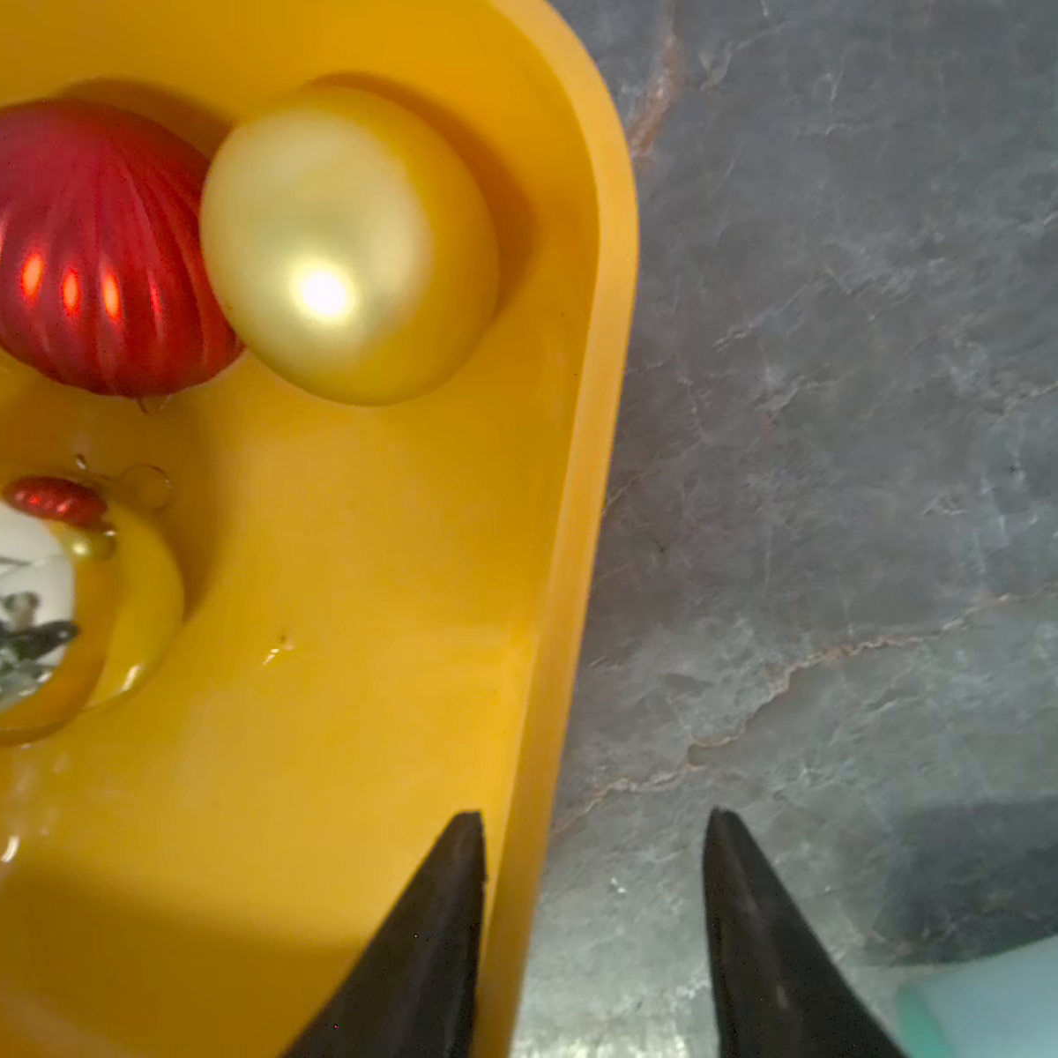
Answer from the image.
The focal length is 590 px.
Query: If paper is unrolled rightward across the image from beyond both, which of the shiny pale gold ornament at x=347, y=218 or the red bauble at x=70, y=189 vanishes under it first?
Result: the red bauble
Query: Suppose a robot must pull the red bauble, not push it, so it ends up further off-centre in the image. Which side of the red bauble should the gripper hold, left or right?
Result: left
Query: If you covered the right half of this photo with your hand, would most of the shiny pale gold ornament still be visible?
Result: yes
